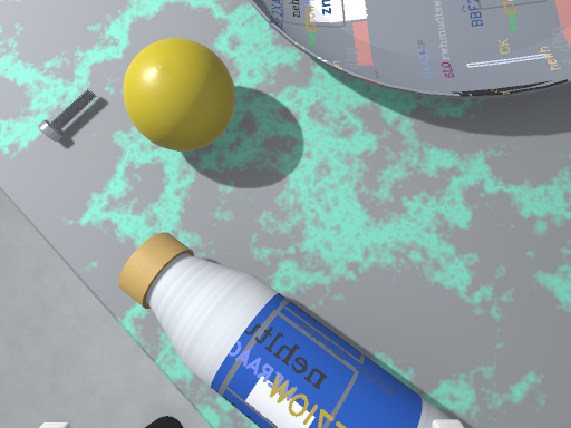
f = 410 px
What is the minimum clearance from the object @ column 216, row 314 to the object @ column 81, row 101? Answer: 87 mm
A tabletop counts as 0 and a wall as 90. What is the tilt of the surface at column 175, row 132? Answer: 65 degrees
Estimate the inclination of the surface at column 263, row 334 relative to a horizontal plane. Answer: 23 degrees
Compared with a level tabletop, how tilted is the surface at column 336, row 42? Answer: 22 degrees
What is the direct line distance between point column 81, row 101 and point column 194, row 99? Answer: 84 mm
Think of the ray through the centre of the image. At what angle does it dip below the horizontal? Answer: 77 degrees
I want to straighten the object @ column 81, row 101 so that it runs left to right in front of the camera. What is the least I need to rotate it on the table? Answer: 44 degrees
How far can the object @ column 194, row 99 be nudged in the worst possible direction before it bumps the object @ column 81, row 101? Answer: 34 mm
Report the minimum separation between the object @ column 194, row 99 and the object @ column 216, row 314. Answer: 38 mm
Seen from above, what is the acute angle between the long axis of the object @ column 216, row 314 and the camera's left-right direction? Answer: 35 degrees
